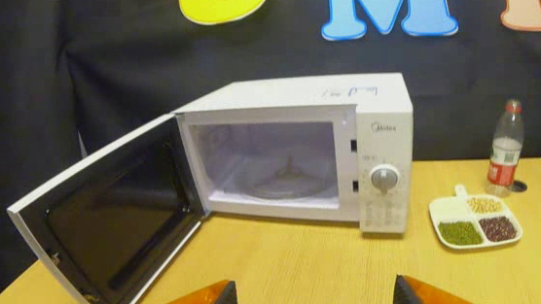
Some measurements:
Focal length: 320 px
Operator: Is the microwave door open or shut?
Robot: Open
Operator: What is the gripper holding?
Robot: The gripper isn't holding anything.
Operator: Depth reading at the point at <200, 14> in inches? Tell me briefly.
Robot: I'd say 30.1 inches.
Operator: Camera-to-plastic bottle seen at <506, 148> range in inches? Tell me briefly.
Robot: Around 18.7 inches.
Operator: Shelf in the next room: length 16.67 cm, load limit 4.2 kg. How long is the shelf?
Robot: 16.67 cm
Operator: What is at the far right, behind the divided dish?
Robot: A plastic bottle
